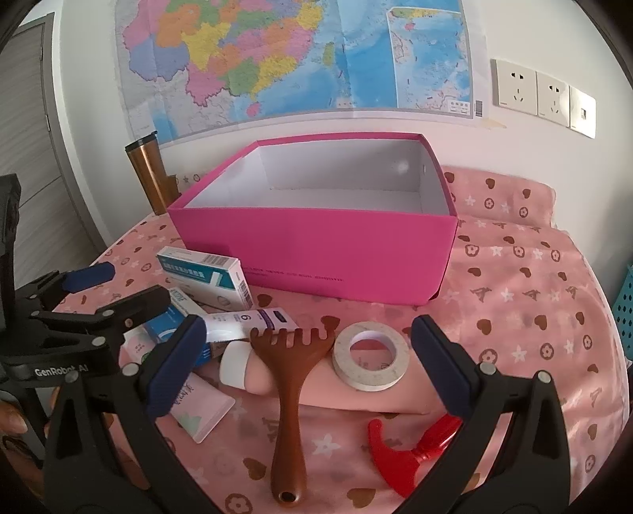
Looking at this photo, what's the depth of the brown wooden scratcher at column 293, row 387? Use a full sentence.
Along the camera's viewing axis, the brown wooden scratcher at column 293, row 387 is 5.8 inches out.
Looking at this photo, what's the depth of the teal-and-white medicine carton at column 206, row 276? Use a full sentence.
Along the camera's viewing axis, the teal-and-white medicine carton at column 206, row 276 is 9.0 inches out.
Looking at this photo, what's the depth of the tape roll at column 369, row 356? Use a full sentence.
Along the camera's viewing axis, the tape roll at column 369, row 356 is 6.8 inches out.
Looking at this photo, what's the depth of the open pink box at column 317, row 252? Use a full sentence.
Along the camera's viewing axis, the open pink box at column 317, row 252 is 8.4 inches out.
Looking at this photo, what's the depth of point column 168, row 110? Use a full sentence.
Along the camera's viewing axis, point column 168, row 110 is 19.2 inches out.
Looking at this photo, what's the depth of point column 436, row 238? Use a full sentence.
Along the camera's viewing axis, point column 436, row 238 is 6.5 inches out.
